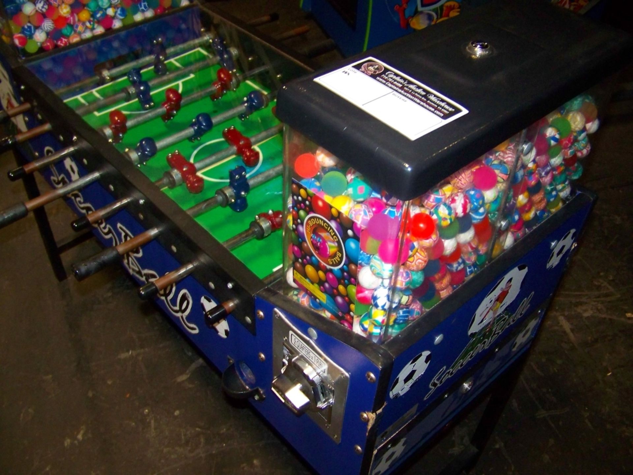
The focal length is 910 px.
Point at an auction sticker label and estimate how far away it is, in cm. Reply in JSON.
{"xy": [392, 97], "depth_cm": 146.1}
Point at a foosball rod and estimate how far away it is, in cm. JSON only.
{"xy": [156, 231], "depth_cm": 195.5}
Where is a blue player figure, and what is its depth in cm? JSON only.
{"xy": [238, 188], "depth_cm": 209.3}
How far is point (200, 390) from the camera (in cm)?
243.0
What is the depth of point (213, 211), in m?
2.14
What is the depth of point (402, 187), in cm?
138.0
